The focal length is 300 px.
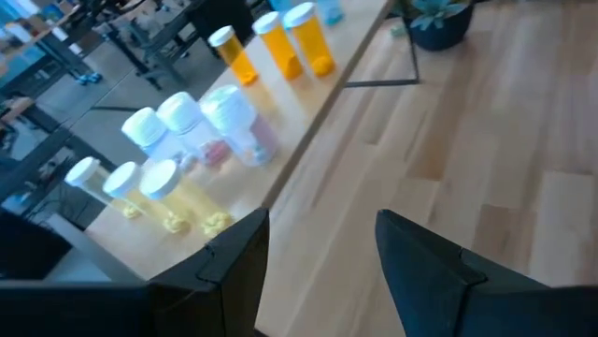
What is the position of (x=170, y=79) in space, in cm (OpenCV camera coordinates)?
(-156.6, -110.3, 361.1)

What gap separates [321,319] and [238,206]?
151 millimetres

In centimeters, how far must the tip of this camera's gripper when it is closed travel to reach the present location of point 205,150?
18.7

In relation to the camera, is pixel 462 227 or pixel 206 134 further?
pixel 462 227

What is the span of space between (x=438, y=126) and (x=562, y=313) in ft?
1.230

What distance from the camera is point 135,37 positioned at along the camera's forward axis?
10.760 ft

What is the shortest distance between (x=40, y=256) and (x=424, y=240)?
274.6 cm

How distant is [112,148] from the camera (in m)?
2.798

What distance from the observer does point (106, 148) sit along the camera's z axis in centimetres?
287.4

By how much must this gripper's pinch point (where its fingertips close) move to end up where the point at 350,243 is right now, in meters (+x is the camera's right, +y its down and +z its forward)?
(0.044, 0.061, 0.223)

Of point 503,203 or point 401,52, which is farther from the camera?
point 401,52

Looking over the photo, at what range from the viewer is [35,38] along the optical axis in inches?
120.64

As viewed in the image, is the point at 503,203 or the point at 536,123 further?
the point at 536,123

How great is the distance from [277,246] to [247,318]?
0.301 m

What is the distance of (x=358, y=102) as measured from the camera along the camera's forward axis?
19.13 inches

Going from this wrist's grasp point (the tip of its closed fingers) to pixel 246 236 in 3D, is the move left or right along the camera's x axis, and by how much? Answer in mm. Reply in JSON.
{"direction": "left", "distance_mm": 25}

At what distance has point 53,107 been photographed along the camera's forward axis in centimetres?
342.7

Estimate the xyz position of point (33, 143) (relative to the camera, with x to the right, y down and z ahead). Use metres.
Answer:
(-2.200, -0.226, 2.458)

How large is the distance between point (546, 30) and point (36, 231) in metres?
2.763

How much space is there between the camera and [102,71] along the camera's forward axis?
393.9cm

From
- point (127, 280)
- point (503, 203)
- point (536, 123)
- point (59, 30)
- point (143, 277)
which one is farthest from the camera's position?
point (59, 30)

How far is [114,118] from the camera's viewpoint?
3305 millimetres

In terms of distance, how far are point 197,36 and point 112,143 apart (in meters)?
1.530

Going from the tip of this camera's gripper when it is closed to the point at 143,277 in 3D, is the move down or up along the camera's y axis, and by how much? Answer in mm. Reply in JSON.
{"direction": "down", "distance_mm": 60}

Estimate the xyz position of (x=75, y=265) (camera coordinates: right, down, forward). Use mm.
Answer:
(-1511, 628, 2002)

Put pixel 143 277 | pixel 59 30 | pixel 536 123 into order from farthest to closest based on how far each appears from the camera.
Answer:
1. pixel 59 30
2. pixel 536 123
3. pixel 143 277

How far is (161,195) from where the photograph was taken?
178 millimetres
